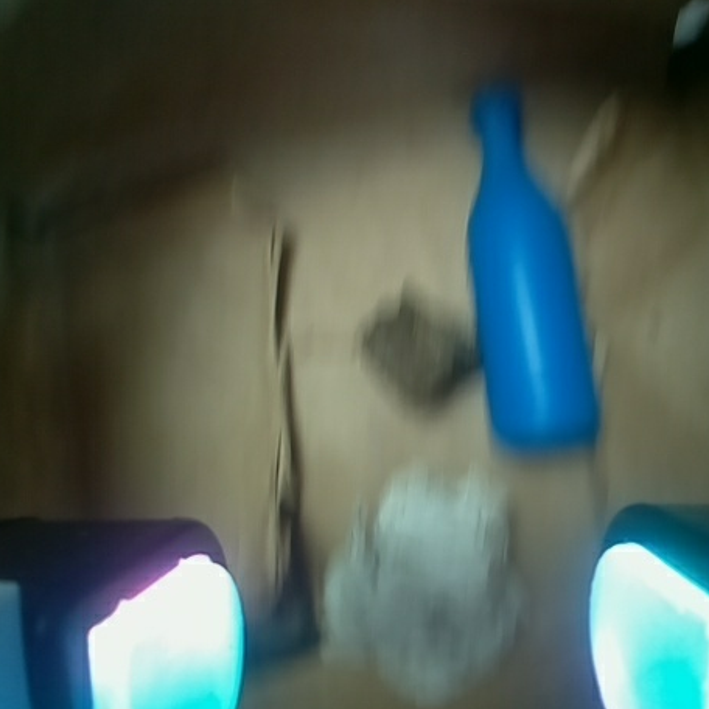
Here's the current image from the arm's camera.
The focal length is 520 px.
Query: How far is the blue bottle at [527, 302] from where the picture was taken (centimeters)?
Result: Around 14.9 cm.
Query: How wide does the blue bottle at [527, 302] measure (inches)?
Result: Maybe 1.2 in.
